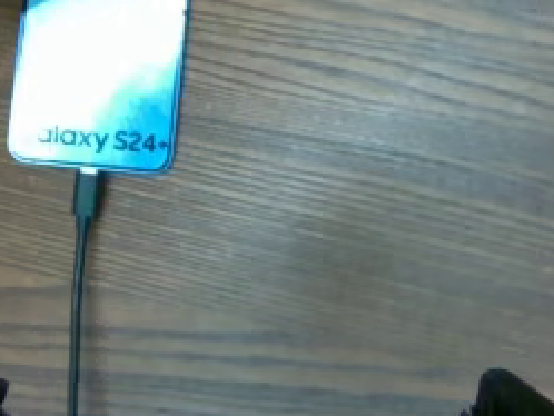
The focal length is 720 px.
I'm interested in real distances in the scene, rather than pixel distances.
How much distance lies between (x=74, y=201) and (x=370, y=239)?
141mm

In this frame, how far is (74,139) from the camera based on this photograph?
339 millimetres

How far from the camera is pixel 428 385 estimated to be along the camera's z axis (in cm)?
33.6

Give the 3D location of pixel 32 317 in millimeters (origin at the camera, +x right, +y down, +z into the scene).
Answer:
(-120, 53, 355)

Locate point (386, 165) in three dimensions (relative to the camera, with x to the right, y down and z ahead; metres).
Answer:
(0.050, -0.020, 0.334)

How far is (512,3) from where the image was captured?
0.33 metres

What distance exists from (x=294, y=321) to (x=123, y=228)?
9.3cm

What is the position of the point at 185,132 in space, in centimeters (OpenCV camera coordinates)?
(-4.4, -3.7, 34.3)

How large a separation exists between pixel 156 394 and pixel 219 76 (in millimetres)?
154

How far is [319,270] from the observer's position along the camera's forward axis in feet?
1.11

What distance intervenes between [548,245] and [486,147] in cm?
5.1

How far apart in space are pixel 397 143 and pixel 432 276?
62mm

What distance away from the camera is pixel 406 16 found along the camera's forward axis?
1.085ft

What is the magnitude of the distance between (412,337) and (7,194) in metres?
0.21

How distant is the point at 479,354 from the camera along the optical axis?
1.092ft

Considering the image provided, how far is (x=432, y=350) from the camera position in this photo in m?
0.34

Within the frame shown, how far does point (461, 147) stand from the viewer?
0.33 meters

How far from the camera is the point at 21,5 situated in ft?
1.15
